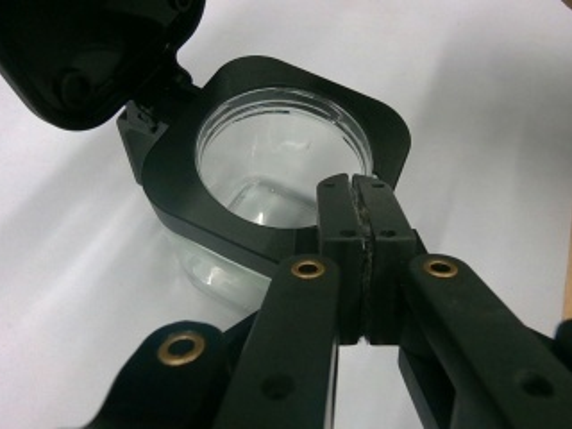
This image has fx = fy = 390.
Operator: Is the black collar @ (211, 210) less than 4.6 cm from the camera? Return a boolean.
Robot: false
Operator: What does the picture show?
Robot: A black robot gripper is at the rim of a clear jar with a black collar and an open black flip lid, on a white surface.
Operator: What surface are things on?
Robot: A plain white surface
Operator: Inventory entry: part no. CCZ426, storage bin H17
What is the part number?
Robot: CCZ426
